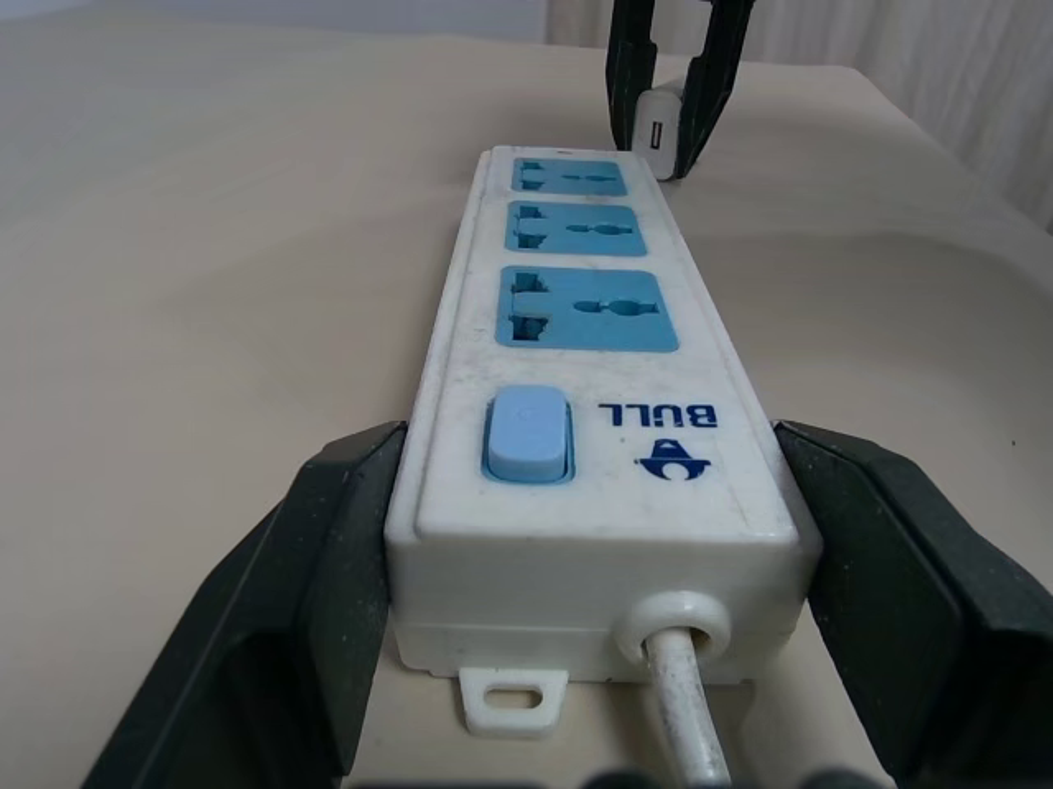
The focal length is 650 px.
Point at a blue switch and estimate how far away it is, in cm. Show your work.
Pixel: (528, 436)
Opposite edges: (487, 433), (570, 433)
Size in pixels = 570 - 487 = 83 px
Real size: about 1.2 cm
Depth = focal length * real size / size in pixels = 650 * 1.2 / 83 = 9.4 cm
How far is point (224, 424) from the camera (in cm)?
14.2
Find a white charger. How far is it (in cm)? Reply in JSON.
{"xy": [598, 510], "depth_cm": 8.4}
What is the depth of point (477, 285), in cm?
13.6
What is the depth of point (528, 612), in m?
0.090
